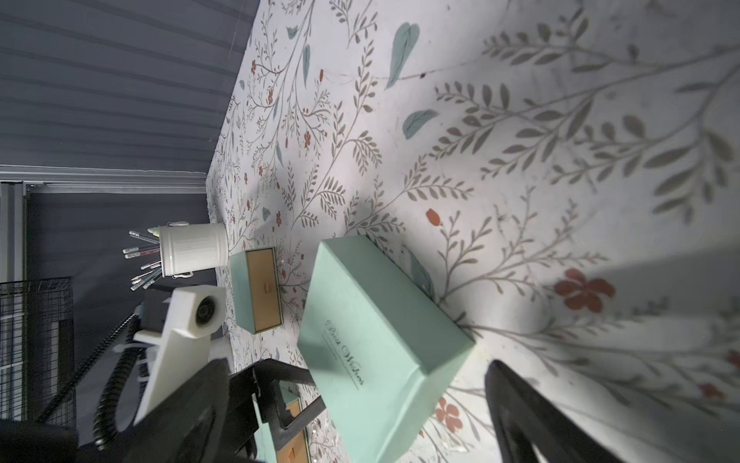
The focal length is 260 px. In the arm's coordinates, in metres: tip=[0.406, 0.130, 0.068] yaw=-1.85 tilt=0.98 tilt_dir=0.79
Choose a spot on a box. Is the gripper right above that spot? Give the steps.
Box: pixel (384, 349)
Spot straight below the gripper: (405, 353)
Offset right in the picture ≈ -0.012 m
Offset up in the picture ≈ -0.002 m
Picture right, in the arm's axes = (cos(yaw), sin(yaw)) = (cos(-1.85), sin(-1.85)) = (-0.276, -0.961)
Picture up, in the arm's axes = (-sin(yaw), cos(yaw)) = (0.961, -0.276)
Move = offset right × picture right + offset up × picture up = -0.012 × (-0.276, -0.961) + (-0.002) × (0.961, -0.276) = (0.001, 0.012) m
Goal = tip + move = (0.406, 0.130) + (0.001, 0.012) = (0.407, 0.142) m
Distance to move = √(0.001² + 0.012²) = 0.012 m
Lined up (within 0.02 m)? 0.012 < 0.02, so yes
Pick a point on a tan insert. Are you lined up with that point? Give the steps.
Tan insert: pixel (260, 261)
Spot straight below the gripper: (405, 353)
Offset right in the picture ≈ -0.249 m
Offset up in the picture ≈ -0.001 m
Picture right, in the arm's axes = (cos(yaw), sin(yaw)) = (cos(-1.85), sin(-1.85)) = (-0.276, -0.961)
Picture up, in the arm's axes = (-sin(yaw), cos(yaw)) = (0.961, -0.276)
Move = offset right × picture right + offset up × picture up = -0.249 × (-0.276, -0.961) + (-0.001) × (0.961, -0.276) = (0.068, 0.240) m
Goal = tip + move = (0.406, 0.130) + (0.068, 0.240) = (0.474, 0.370) m
Distance to move = √(0.068² + 0.240²) = 0.249 m
Lined up (within 0.02 m)? 0.249 ≥ 0.02, so no
